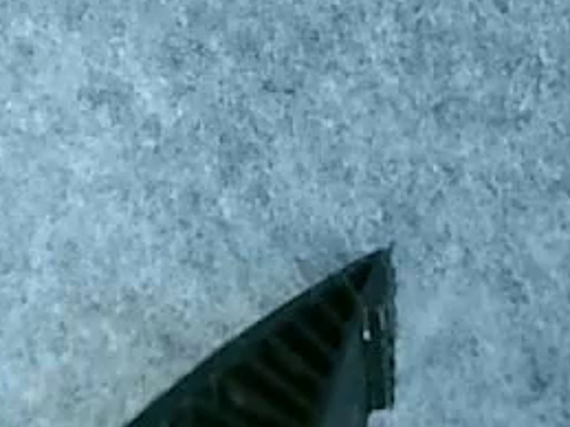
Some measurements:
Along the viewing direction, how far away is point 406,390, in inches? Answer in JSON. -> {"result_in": 5.3}
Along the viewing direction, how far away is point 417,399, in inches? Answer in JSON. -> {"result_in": 5.3}
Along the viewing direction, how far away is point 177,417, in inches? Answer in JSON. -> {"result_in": 4.0}
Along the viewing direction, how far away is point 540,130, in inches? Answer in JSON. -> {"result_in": 5.0}
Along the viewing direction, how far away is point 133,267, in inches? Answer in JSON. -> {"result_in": 5.9}
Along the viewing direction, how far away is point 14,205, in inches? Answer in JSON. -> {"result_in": 6.2}
